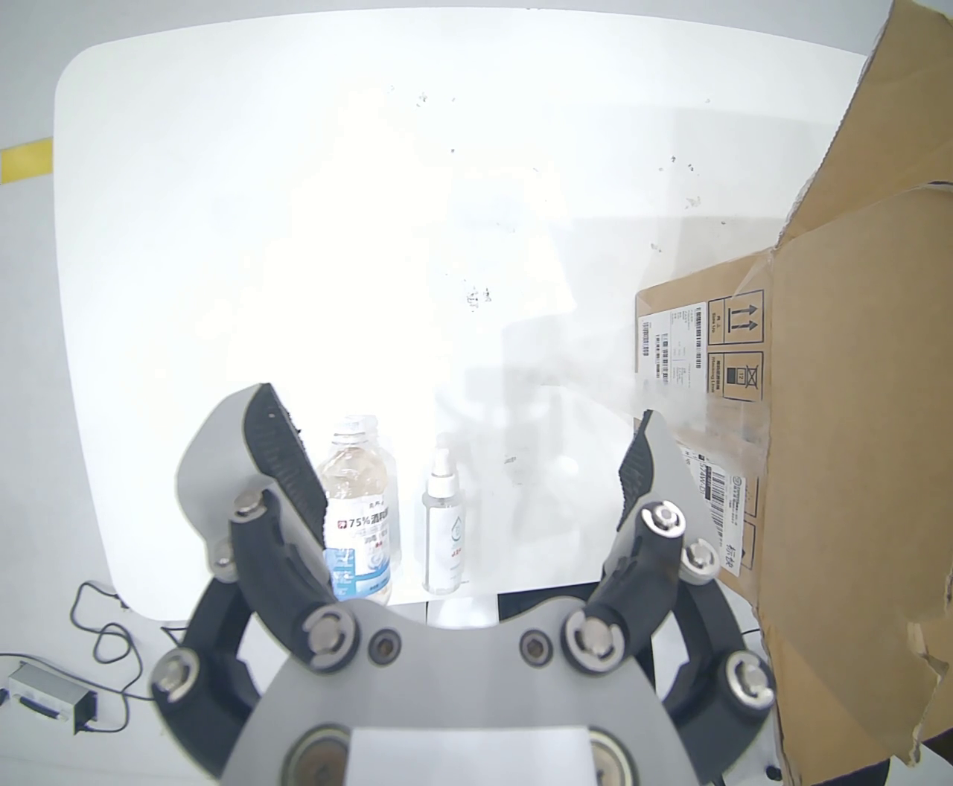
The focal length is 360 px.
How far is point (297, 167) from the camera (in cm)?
32.1
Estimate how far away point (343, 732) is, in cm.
4.9
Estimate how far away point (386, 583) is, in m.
0.33
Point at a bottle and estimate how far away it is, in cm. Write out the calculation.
Location: (444, 525)
Endpoints: (443, 448), (444, 594)
Size in pixels = √((444 − 443)² + (594 − 448)²) = 146 px
Actual size ≈ 14.2 cm
Distance = focal length × actual size ÷ size in pixels = 360 × 14.2 ÷ 146 = 35.0 cm
